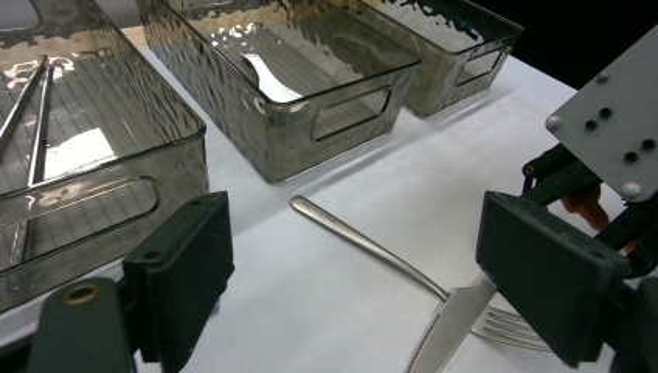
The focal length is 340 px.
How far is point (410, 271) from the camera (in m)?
0.23
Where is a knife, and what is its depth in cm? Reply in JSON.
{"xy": [455, 314], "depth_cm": 22.0}
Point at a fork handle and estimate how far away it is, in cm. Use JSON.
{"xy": [303, 205], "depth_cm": 25.6}
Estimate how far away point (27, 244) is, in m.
0.20
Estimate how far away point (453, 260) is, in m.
0.25
